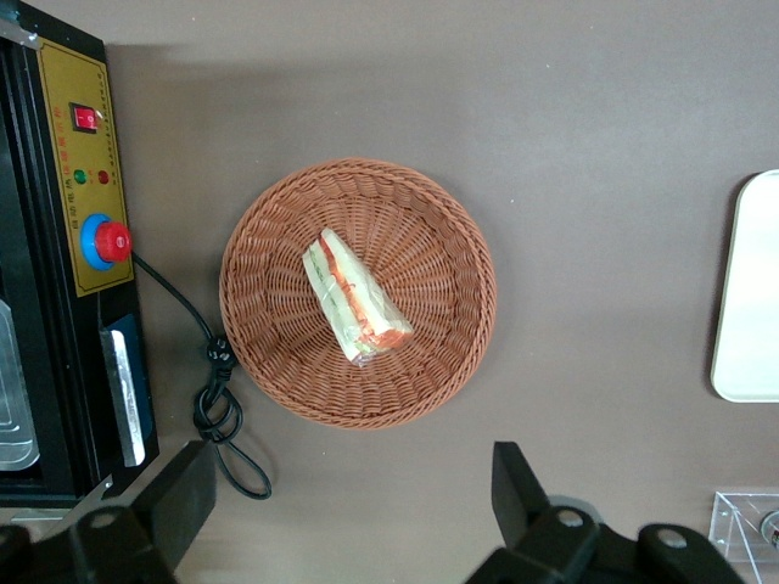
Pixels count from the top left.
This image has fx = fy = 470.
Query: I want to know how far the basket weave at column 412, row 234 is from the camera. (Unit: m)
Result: Depth: 0.521m.
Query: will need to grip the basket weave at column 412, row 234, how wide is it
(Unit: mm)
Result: 291mm, roughly.
